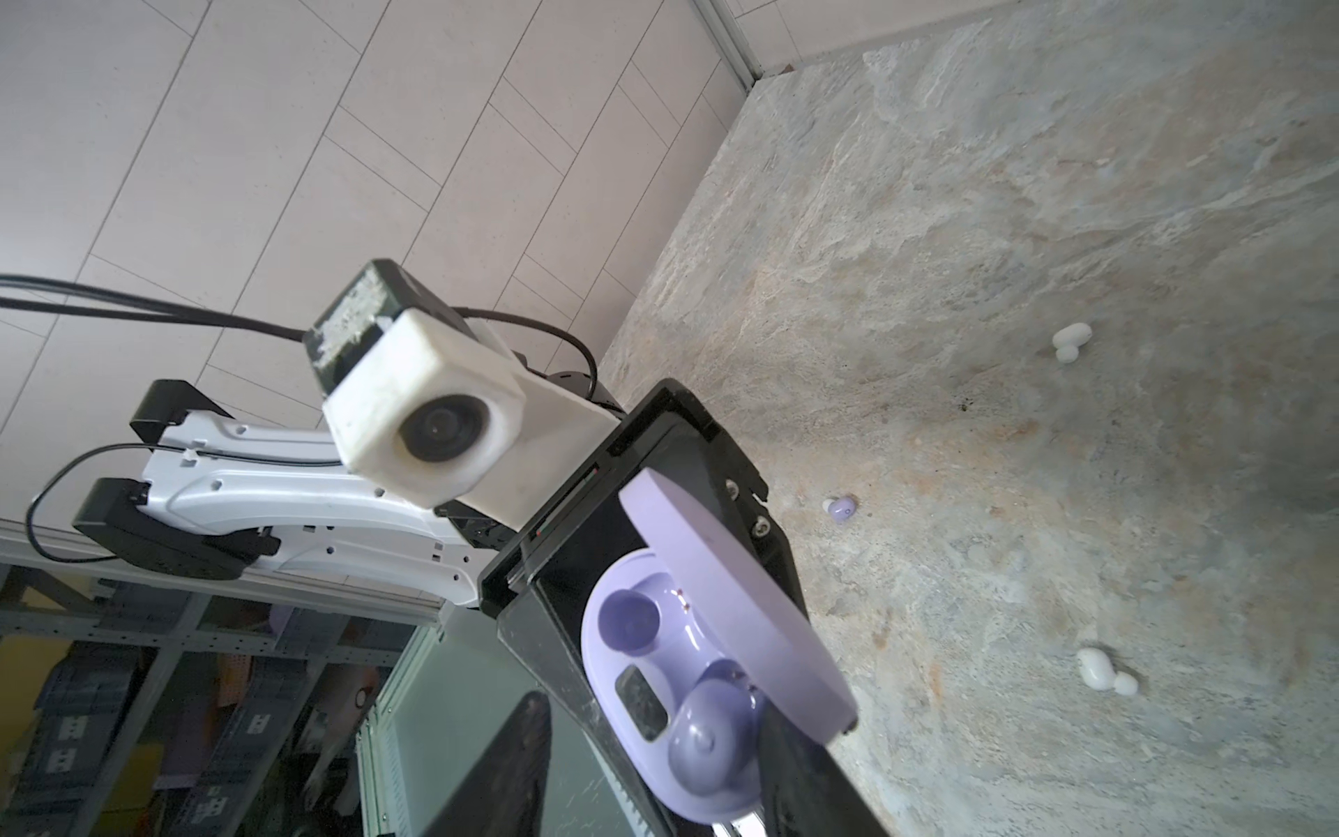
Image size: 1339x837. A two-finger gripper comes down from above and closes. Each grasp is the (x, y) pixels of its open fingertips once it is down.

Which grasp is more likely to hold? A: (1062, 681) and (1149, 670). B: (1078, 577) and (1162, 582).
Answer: A

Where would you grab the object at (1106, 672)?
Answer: [[1055, 669], [1160, 679]]

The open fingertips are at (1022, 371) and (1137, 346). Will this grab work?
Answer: No

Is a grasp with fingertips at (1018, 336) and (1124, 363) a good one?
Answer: Yes

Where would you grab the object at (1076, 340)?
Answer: [[1036, 354], [1112, 332]]

